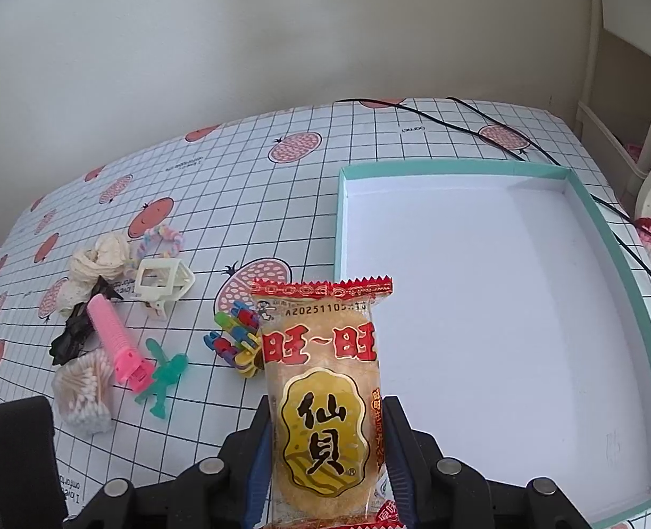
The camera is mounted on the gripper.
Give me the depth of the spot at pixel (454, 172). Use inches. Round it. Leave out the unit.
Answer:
11
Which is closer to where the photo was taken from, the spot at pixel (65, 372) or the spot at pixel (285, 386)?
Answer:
spot at pixel (285, 386)
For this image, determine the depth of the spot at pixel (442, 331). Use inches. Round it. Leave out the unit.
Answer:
8
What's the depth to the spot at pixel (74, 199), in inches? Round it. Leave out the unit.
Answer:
21
